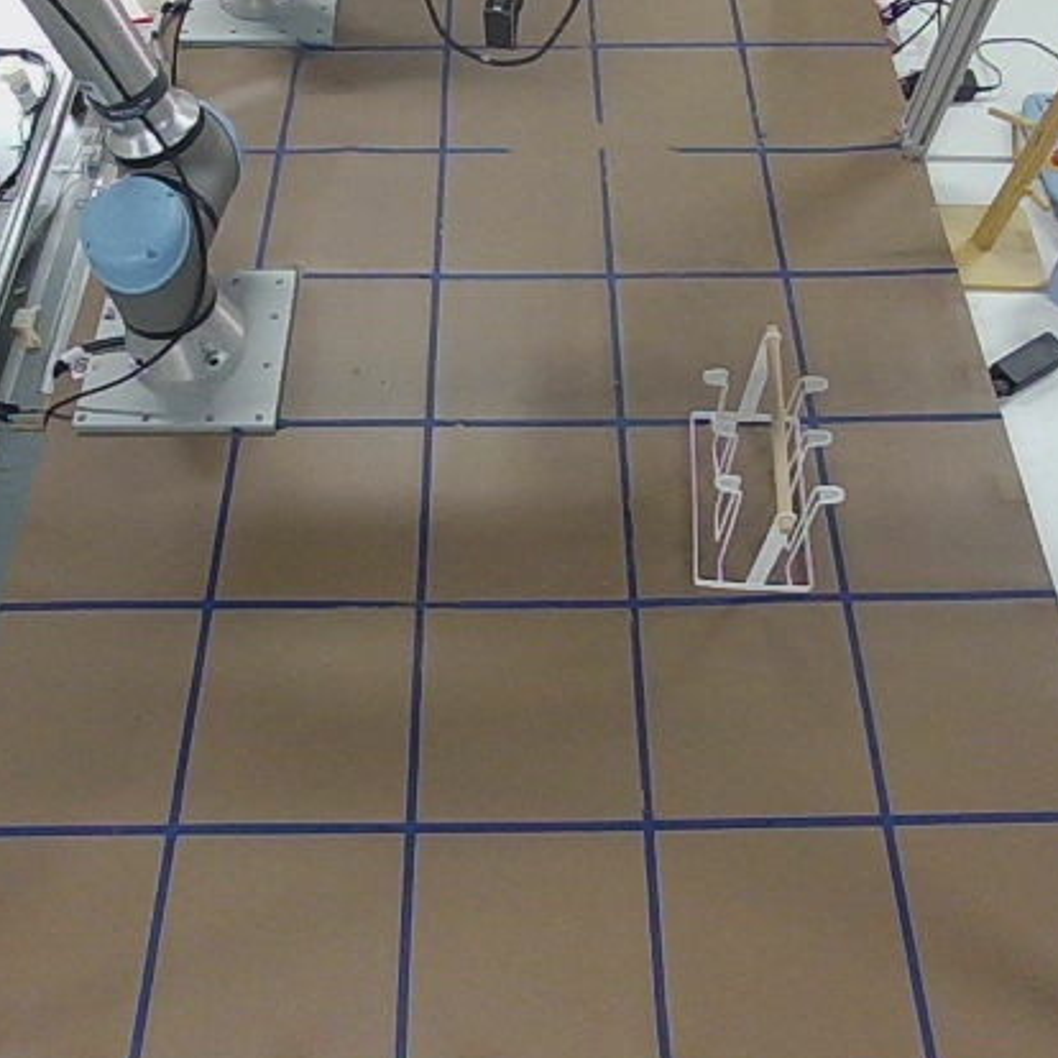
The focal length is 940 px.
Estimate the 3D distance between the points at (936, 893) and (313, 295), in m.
1.01
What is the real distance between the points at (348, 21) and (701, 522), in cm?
105.5
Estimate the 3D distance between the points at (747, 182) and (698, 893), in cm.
97.0
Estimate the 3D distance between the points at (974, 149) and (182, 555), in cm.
134.5
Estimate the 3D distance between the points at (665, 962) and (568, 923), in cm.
9.6
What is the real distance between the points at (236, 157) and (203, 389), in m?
0.29
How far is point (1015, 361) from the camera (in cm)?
128.4
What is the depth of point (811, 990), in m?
0.87
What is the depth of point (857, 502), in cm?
112.1
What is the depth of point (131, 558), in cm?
108.8
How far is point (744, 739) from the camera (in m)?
0.98
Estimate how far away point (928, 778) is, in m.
0.96
